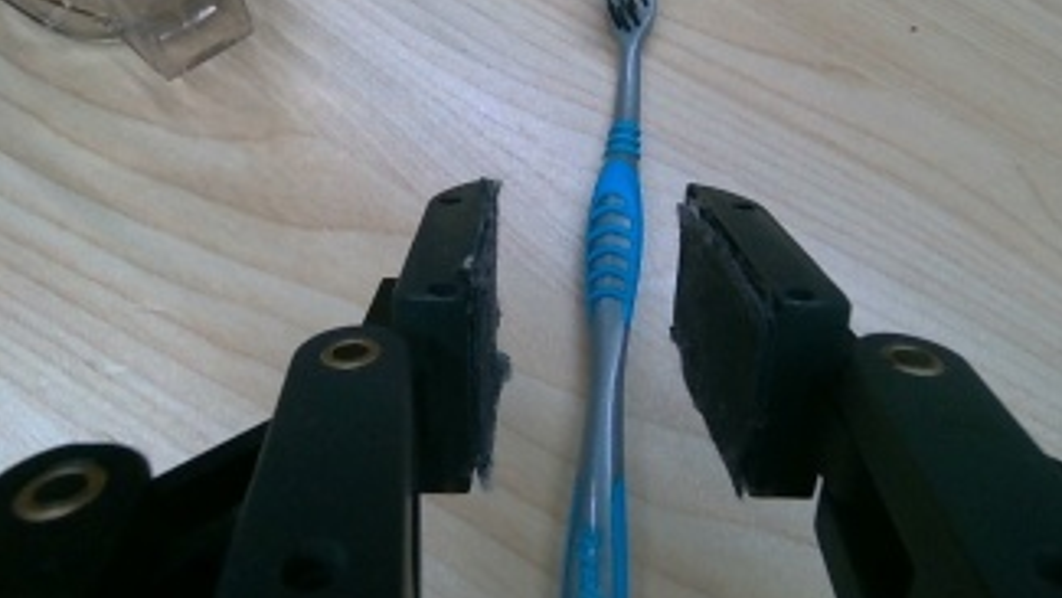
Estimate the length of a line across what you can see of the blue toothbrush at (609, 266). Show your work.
Physical span ≈ 1.2 cm
Edges: (588, 265), (640, 268)
Span in the image = √((640 - 588)² + (268 - 265)²) = 52 px
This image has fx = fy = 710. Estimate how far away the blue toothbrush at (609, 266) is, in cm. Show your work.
Depth = focal length · physical span / span in the image = 710 · 1.2 / 52 = 16.4 cm
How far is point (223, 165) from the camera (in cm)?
17.4
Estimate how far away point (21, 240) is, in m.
0.165
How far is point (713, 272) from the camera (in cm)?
8.6
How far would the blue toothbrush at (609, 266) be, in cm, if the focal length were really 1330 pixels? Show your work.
Depth = focal length · physical span / span in the image = 1330 · 1.2 / 52 = 30.7 cm
